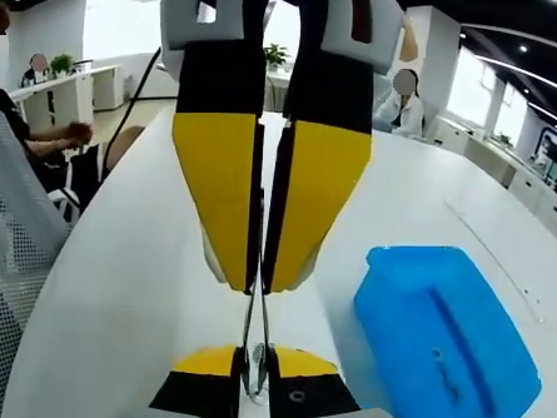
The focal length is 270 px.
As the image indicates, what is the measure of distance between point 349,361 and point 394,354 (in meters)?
0.034

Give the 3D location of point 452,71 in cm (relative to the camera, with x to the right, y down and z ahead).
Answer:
(299.3, -237.6, 334.1)

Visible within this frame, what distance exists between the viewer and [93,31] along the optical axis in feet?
9.684

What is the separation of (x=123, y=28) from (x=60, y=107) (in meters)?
1.961

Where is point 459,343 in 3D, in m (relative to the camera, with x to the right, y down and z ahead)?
(0.168, 0.116, 0.175)

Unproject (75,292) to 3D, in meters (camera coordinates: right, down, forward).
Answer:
(-0.160, 0.063, 0.156)

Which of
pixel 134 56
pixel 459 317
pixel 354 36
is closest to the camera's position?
pixel 354 36

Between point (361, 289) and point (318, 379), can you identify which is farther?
point (361, 289)

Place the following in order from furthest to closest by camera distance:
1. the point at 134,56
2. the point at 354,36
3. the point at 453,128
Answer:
1. the point at 134,56
2. the point at 453,128
3. the point at 354,36

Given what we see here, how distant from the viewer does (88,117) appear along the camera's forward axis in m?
2.646

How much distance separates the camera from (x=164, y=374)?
0.417 feet

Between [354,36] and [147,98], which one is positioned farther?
[147,98]

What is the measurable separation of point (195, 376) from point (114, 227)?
8.45 inches

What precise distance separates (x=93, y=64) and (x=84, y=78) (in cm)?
153.7

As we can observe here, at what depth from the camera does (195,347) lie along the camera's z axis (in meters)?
0.149

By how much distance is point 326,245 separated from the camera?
0.265 m

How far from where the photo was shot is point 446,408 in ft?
0.284

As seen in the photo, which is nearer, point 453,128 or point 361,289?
point 361,289

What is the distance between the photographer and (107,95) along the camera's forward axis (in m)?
3.168

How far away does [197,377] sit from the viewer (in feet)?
0.229

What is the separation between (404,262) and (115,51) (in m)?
5.005

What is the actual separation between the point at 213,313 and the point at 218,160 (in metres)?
0.148

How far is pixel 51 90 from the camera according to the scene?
2.121 metres
